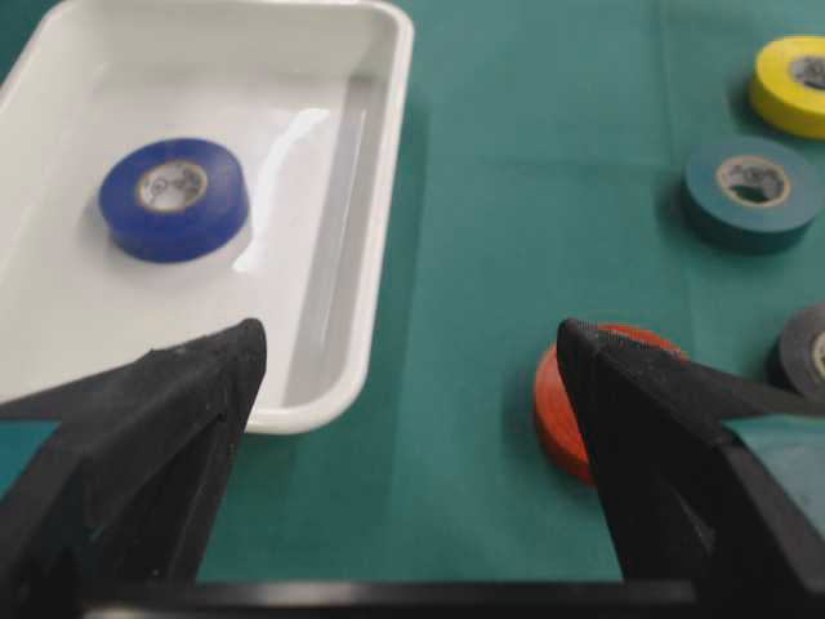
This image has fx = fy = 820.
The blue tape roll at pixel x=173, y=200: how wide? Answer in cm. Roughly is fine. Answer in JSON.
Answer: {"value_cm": 7}
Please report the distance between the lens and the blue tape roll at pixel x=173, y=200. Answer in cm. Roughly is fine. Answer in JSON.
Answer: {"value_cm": 44}
